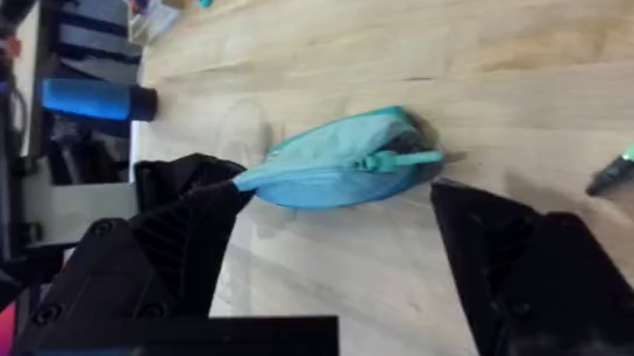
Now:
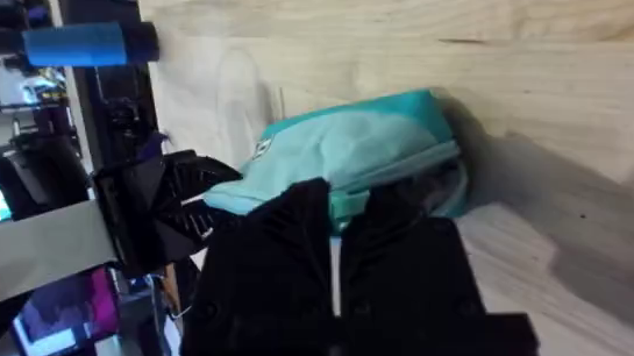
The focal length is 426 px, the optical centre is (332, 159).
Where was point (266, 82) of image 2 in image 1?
[271, 122]
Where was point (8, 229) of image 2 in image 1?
[68, 190]
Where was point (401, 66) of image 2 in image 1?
[379, 97]
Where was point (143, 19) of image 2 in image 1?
[144, 86]
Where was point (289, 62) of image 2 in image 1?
[293, 105]
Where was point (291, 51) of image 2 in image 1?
[297, 97]
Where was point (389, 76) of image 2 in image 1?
[370, 104]
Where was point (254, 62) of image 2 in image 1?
[261, 108]
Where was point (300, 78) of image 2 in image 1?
[302, 115]
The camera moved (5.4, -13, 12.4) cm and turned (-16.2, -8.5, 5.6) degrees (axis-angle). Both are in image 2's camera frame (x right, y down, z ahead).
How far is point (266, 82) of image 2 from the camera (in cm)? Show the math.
Same point in image 1: (271, 122)
Lens distortion: small
Without the rotation = (271, 122) rotated by (16.2, 8.5, -5.6) degrees = (323, -1)
Disparity in y = -1 - 82 = -83 px
Pixels from centre = -1 - 159 = -160 px
Depth = (focal length * move down - pixels from centre * move ahead) / disparity = (426 * (-13) - (-160) * 12.4) / (-83) = (-5538 - (-1984)) / (-83) = -3554 / (-83) = 42.8 cm
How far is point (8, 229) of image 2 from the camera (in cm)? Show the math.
Same point in image 1: (68, 190)
Lens distortion: small
Without the rotation = (68, 190) rotated by (16.2, 8.5, -5.6) degrees = (145, 92)
Disparity in x = 145 - 8 = 137 px
Pixels from centre = 145 - 332 = -187 px
Depth = (focal length * move right - pixels from centre * move ahead) / disparity = (426 * 5.4 - (-187) * 12.4) / 137 = (2300.4 - (-2318.8)) / 137 = 4619.2 / 137 = 33.7 cm
